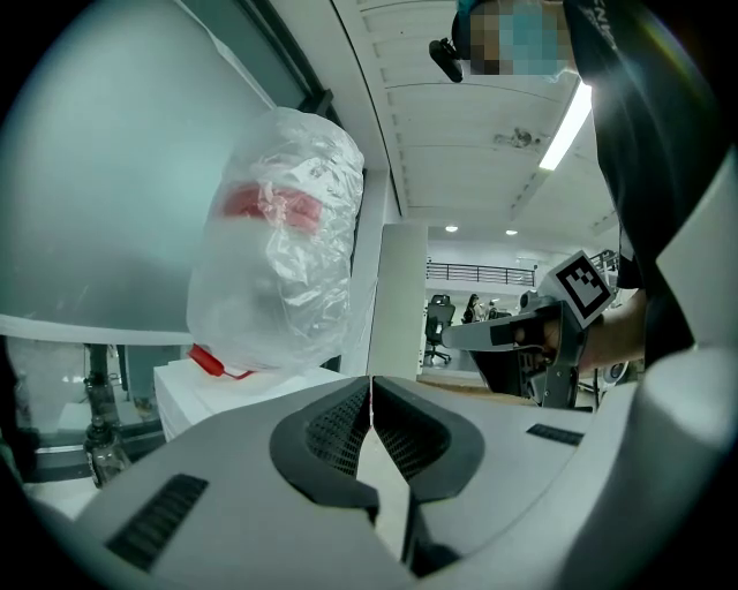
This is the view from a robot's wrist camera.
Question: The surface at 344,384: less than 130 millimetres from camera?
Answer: Yep.

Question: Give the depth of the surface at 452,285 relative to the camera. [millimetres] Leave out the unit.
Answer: 5817

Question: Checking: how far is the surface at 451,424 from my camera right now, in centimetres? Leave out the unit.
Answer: 5.5

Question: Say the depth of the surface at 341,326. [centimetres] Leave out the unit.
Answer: 26.9

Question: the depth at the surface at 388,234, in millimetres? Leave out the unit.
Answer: 1643

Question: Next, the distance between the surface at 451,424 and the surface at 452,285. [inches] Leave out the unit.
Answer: 255.1

